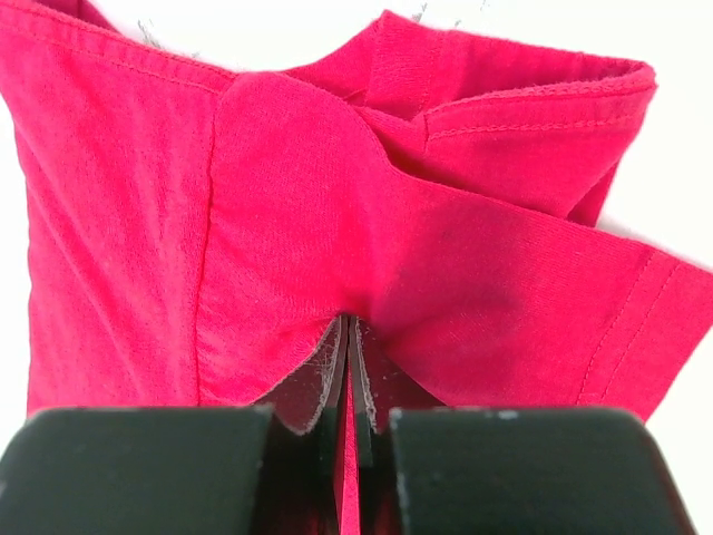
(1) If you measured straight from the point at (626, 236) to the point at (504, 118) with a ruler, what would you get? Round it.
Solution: 5 cm.
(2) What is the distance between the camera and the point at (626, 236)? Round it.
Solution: 12 cm.
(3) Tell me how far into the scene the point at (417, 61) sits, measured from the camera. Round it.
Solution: 13 cm.
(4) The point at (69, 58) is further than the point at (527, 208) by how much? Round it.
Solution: 3 cm.
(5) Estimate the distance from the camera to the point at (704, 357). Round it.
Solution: 12 cm.
